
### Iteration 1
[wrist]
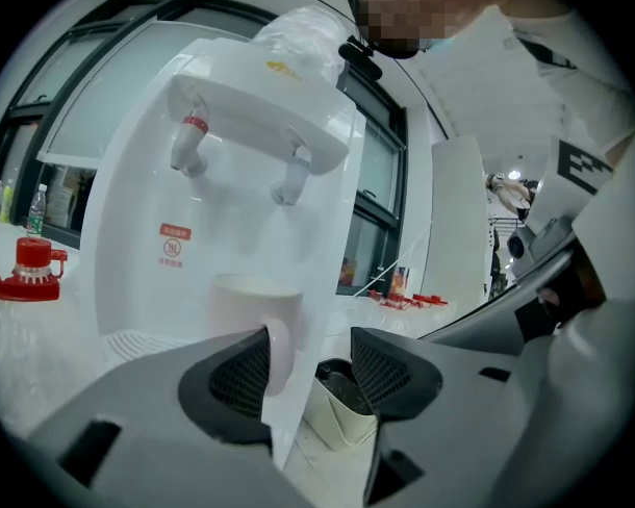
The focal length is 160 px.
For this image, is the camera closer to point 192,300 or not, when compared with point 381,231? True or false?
true
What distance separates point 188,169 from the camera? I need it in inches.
4.5 inches
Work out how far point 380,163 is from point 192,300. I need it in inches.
60.8 inches
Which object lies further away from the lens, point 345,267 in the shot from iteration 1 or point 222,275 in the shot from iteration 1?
point 345,267 in the shot from iteration 1

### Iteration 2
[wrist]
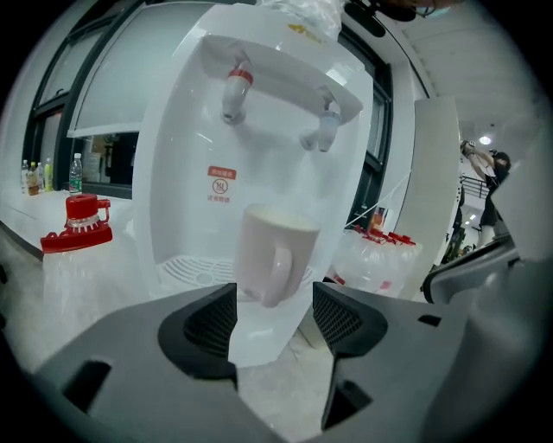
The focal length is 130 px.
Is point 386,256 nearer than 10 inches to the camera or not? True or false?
false
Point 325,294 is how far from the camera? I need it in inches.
2.9 inches
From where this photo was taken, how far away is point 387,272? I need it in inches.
19.6 inches
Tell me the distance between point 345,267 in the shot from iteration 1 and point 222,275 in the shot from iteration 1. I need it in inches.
52.5 inches
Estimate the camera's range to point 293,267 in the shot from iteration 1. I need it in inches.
7.2 inches
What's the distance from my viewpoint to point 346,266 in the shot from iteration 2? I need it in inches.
21.6 inches
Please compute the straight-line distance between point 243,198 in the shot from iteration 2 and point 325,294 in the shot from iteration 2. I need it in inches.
5.4 inches
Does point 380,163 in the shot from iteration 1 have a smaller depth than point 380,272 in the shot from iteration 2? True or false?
false
